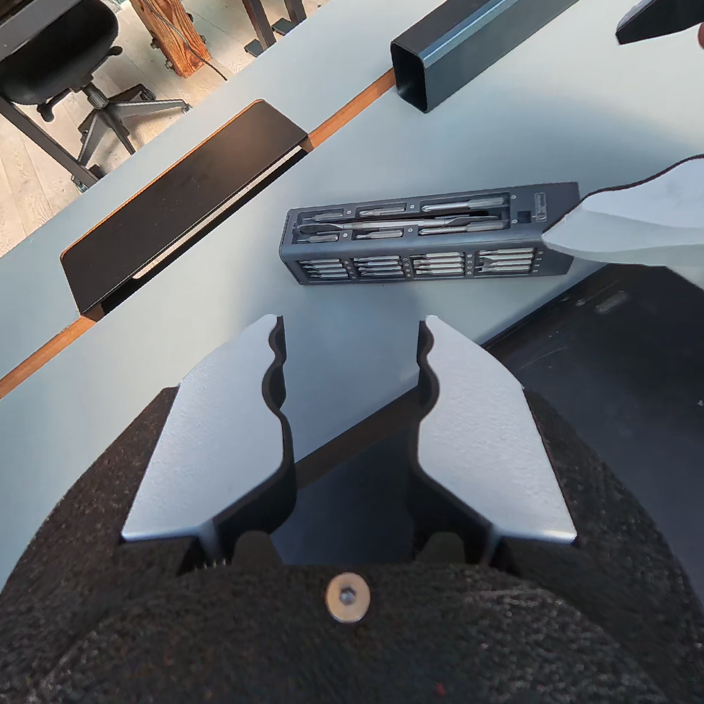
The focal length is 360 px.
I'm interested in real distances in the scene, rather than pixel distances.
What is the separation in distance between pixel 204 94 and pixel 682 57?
7.171 ft

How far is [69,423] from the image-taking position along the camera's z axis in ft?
0.904

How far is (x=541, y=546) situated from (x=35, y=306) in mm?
438

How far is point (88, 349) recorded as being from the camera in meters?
0.300

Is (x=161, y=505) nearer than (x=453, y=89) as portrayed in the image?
Yes

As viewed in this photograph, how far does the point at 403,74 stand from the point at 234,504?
0.337 metres

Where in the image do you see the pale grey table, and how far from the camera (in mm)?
[153,360], 276 mm

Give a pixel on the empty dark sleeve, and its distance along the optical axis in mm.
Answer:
(505, 12), 263 mm

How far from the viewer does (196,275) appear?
0.297 m

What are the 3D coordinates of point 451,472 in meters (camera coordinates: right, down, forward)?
(0.019, 0.023, 0.071)

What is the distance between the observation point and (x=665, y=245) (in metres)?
0.098

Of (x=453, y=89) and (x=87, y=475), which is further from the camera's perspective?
(x=453, y=89)

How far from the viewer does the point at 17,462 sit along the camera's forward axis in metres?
0.275

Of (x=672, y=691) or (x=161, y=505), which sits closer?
(x=672, y=691)

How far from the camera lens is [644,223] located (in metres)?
0.101

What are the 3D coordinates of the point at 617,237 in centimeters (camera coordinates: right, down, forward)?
(7.9, -3.4, 10.8)

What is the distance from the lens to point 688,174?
0.095 m

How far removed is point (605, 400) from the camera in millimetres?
172

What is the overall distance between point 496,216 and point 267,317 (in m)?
0.152
